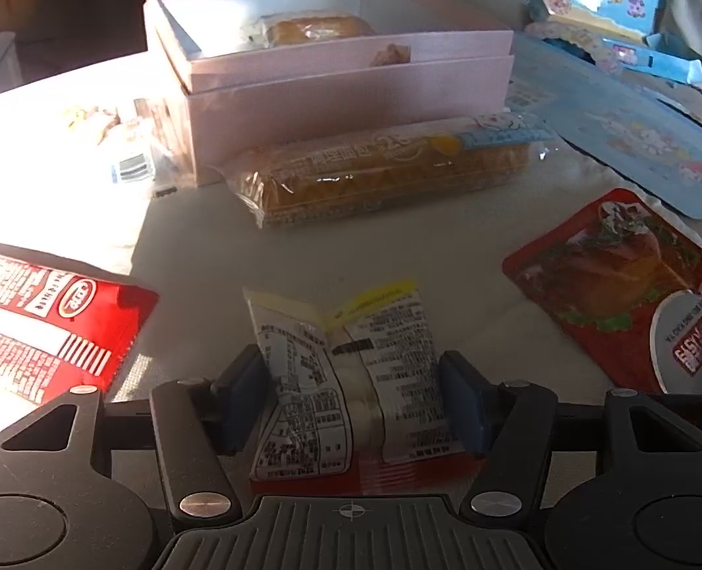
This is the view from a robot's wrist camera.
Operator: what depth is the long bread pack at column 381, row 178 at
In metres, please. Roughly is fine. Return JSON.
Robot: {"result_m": 0.22}
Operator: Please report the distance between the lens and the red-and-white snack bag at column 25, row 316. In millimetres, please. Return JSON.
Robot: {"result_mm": 161}
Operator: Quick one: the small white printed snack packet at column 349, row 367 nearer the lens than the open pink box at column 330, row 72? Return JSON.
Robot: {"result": true}
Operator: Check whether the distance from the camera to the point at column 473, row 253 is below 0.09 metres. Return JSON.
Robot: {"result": false}
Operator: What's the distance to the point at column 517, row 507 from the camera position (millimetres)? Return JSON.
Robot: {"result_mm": 63}
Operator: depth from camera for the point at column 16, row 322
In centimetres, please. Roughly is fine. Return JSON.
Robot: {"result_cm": 16}
